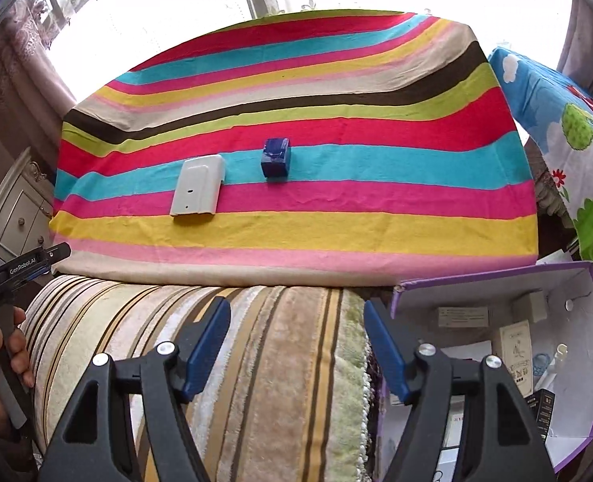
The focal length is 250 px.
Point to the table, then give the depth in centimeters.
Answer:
(334, 235), 22.4 centimeters

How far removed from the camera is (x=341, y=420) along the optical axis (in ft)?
0.369

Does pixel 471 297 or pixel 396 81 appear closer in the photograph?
pixel 471 297

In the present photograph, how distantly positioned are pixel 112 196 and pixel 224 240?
0.285 metres

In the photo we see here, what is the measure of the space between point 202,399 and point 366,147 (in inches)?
11.77

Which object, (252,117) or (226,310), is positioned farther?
(252,117)

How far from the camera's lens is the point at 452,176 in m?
0.234

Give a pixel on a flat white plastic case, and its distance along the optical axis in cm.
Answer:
(197, 186), 26.5 cm

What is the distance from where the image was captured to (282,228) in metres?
0.238

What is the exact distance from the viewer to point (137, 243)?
0.883 ft

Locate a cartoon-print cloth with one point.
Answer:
(573, 127)

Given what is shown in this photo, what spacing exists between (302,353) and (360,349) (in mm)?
48

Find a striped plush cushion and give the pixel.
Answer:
(222, 354)

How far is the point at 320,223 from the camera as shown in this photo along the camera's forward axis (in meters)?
0.233

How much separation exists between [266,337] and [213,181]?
19.2cm

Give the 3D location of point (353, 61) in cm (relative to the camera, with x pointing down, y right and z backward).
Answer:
(-36.2, 11.5, -39.1)

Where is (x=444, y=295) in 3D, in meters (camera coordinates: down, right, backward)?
(0.054, 0.145, -0.207)

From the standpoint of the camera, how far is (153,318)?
15.8 cm

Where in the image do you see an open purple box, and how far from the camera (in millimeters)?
(493, 283), 176 millimeters

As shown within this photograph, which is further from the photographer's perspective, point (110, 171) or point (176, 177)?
point (110, 171)

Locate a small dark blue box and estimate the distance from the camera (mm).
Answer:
(276, 156), 260 mm

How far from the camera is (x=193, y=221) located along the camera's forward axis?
0.266 meters

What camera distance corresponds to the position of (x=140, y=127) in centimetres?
46.2
